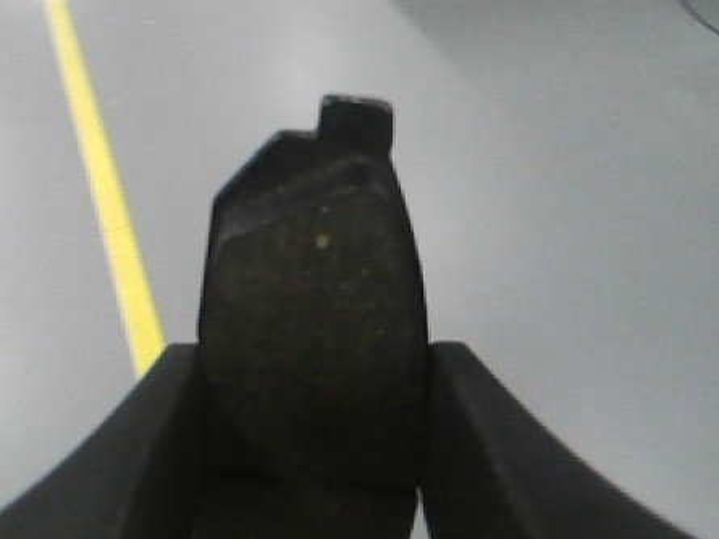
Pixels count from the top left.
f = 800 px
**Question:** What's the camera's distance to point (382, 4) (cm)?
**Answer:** Approximately 246.8cm.

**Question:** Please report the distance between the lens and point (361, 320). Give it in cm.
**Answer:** Depth: 12.1cm.

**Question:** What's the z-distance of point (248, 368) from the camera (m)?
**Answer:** I'd estimate 0.123m.

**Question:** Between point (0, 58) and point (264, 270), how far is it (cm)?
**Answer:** Close to 231.0cm.

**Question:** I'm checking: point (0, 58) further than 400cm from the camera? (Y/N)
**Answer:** N

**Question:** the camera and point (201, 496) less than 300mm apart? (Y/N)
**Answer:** Y

